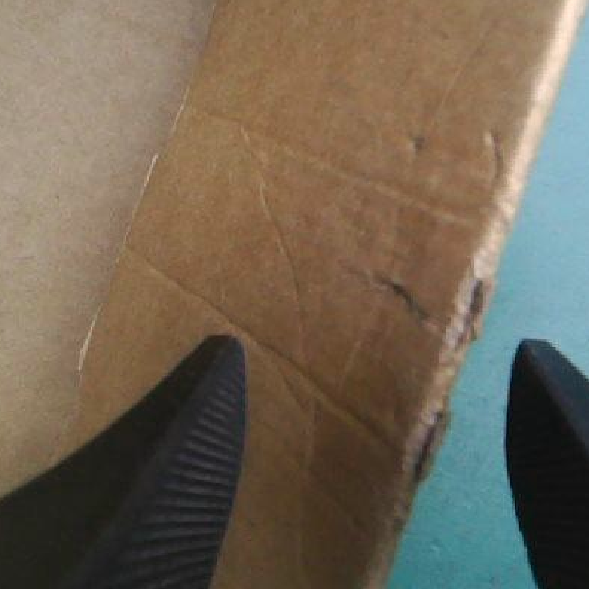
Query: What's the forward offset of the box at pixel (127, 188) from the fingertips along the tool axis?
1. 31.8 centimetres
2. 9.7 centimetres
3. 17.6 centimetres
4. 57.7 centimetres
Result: 2
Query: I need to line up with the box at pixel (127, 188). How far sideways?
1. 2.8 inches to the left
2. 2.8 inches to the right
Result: 1
